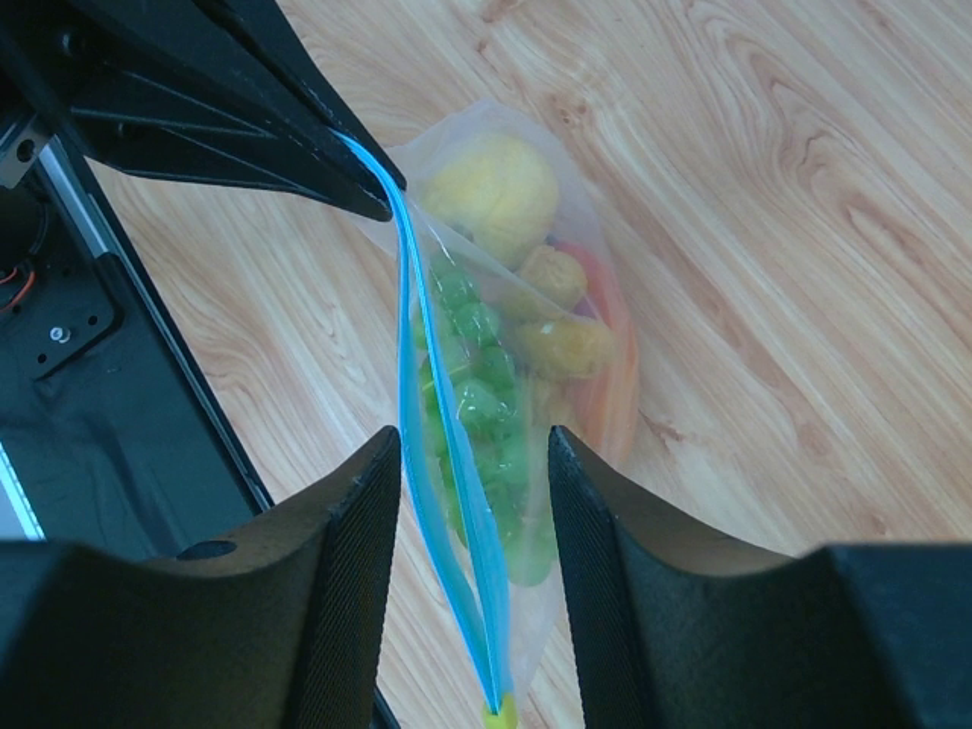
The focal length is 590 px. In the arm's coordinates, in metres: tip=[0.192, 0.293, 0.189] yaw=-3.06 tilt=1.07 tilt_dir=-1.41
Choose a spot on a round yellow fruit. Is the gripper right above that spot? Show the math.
Round yellow fruit: at (494, 193)
Where the gripper would land: (525, 462)
Error right in the image ≈ -0.003 m
Error up in the image ≈ 0.106 m
Image right, in the arm's axes = (cos(yaw), sin(yaw)) = (cos(-3.06), sin(-3.06)) = (-0.997, -0.082)
Image up, in the arm's axes = (-sin(yaw), cos(yaw)) = (0.082, -0.997)
Move = error right · image right + error up · image up = -0.003 · (-0.997, -0.082) + 0.106 · (0.082, -0.997) = (0.012, -0.105) m
Goal = tip + move = (0.192, 0.293) + (0.012, -0.105) = (0.204, 0.188) m
Length of the move = √(0.012² + (-0.105)²) = 0.106 m
Lined up (within 0.02 m)? 0.106 ≥ 0.02, so no
